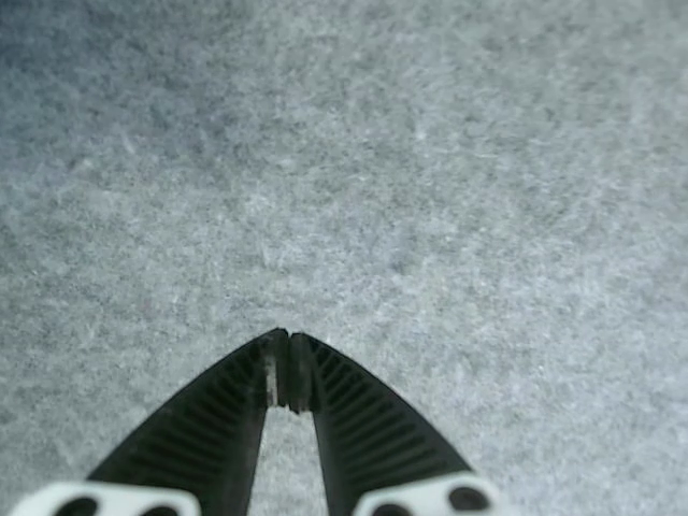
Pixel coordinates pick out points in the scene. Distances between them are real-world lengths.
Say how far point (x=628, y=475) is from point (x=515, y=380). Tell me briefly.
I get 7.5 centimeters.
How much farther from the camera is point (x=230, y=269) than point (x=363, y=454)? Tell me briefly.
The gap is 9.6 centimeters.
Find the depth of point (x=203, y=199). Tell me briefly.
The camera is 17.6 centimeters from point (x=203, y=199).
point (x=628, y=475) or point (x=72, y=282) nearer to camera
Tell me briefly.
Point (x=72, y=282) is the nearer one.
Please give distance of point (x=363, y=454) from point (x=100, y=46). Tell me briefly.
Roughly 15.2 centimeters in a straight line.
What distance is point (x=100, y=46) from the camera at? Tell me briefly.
Depth: 16.1 centimeters.
